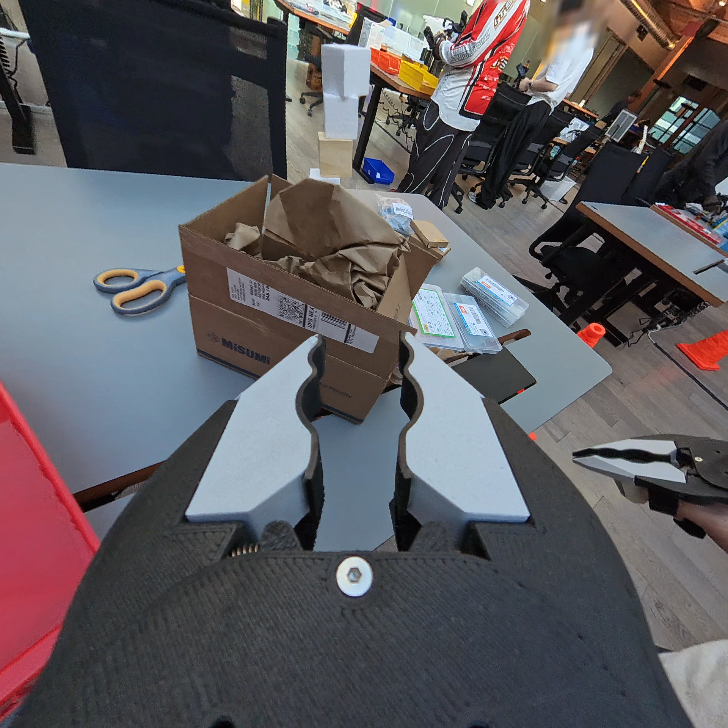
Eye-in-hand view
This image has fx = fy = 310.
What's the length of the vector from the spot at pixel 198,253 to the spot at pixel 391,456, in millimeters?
Approx. 310 mm
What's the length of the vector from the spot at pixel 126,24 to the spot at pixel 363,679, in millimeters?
Approx. 924 mm
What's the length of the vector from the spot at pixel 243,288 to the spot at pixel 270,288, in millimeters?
Approx. 31 mm
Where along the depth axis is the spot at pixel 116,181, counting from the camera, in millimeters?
Approx. 548 mm
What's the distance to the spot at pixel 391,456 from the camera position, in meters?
Approx. 0.393 m
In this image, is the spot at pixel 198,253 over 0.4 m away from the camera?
No
